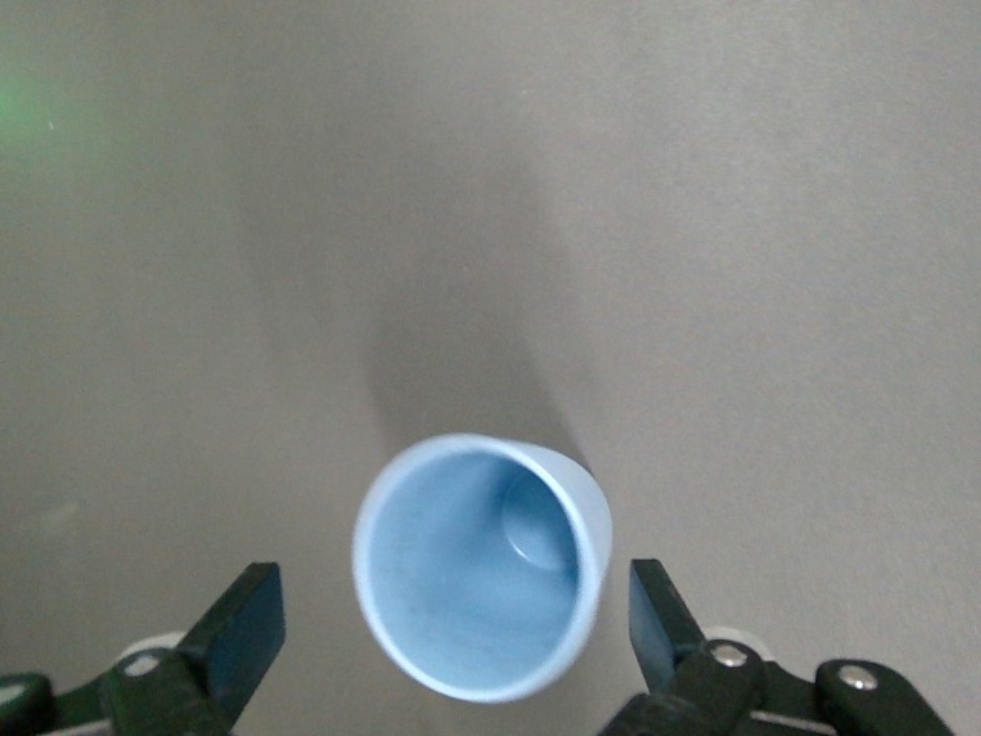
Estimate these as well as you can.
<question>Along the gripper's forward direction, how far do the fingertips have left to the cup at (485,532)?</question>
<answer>About 9.3 cm, forward only.</answer>
